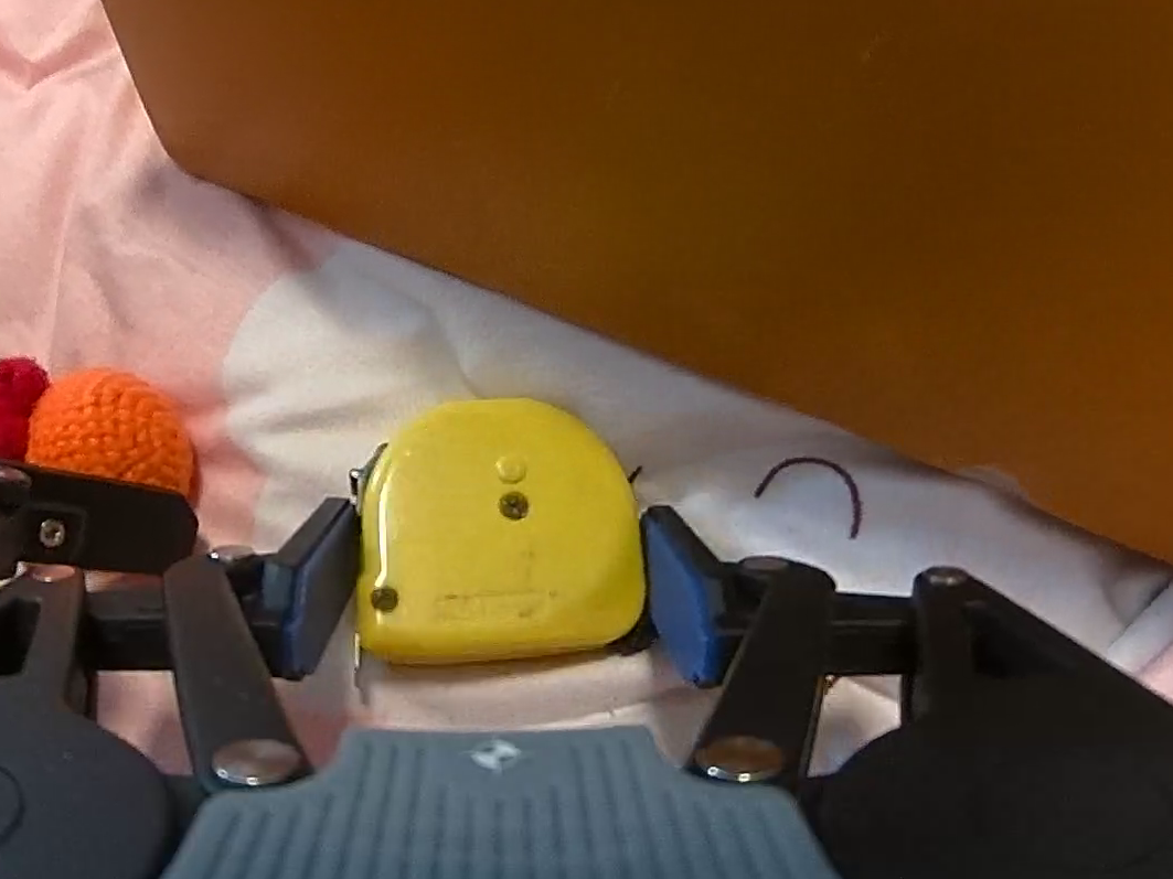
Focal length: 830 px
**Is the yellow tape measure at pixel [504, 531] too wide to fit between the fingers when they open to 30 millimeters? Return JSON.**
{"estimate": true}

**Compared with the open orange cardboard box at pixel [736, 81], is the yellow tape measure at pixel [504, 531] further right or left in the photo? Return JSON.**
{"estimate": "left"}

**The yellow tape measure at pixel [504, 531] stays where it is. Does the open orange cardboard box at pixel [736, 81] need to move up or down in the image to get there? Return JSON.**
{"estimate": "down"}

